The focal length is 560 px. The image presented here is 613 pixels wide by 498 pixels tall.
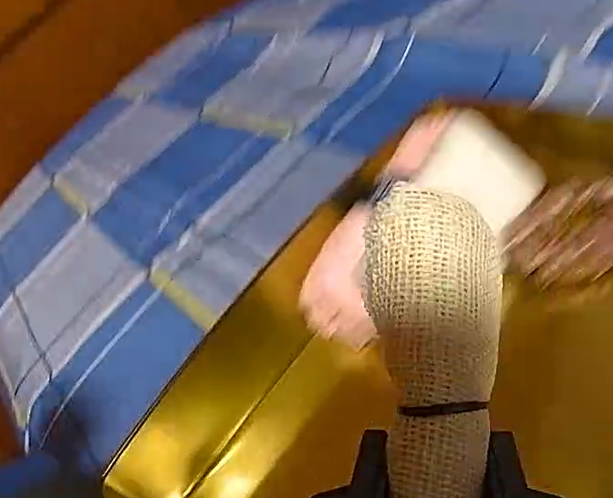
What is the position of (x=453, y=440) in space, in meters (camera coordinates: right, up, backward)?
(0.027, -0.036, -0.098)

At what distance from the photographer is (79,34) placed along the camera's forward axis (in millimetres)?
823

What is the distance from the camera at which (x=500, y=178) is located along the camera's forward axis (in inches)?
9.93

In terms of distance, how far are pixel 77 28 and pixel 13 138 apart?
0.652ft

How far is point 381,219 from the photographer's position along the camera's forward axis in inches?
4.45

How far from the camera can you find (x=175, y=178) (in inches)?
19.39

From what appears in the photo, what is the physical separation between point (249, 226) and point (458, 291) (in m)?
0.291

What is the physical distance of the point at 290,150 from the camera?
432 mm

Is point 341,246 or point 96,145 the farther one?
point 96,145

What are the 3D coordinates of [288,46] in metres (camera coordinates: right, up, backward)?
(-0.027, 0.221, -0.588)

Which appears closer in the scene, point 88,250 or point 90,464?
point 90,464

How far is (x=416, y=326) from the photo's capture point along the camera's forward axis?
105 mm

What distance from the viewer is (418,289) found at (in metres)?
0.105

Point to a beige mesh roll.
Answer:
[433,390]

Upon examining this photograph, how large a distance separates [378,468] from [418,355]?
23 millimetres

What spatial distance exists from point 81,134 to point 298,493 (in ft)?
2.114

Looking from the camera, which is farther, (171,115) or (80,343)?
(171,115)

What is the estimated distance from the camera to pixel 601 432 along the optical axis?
0.607 feet
